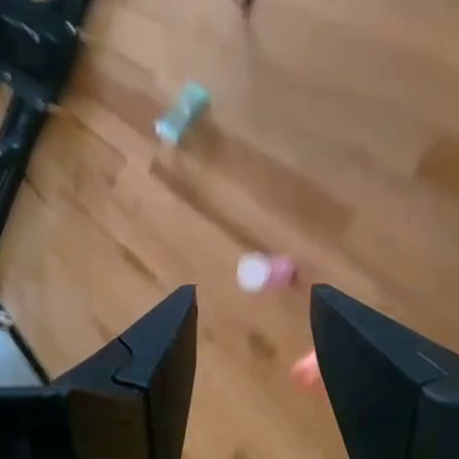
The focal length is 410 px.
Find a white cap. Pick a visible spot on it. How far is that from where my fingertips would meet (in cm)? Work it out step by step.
Where the fingertips would meet: pixel (261, 300), depth: about 10.9 cm
White cap: pixel (254, 263), depth: about 32.2 cm
Forward = object depth - fingertip depth = 32.2 - 10.9 = 21.3 cm
Right of the fingertips: about 1.5 cm
Down from the fingertips: about 0.8 cm
Total distance = sqrt(forward^2 + right^2 + down^2) = sqrt(21.3^2 + 1.5^2 + 0.8^2) = 21.4 cm
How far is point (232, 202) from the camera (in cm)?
40.6
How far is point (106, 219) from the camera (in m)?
0.505
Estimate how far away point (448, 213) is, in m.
0.304
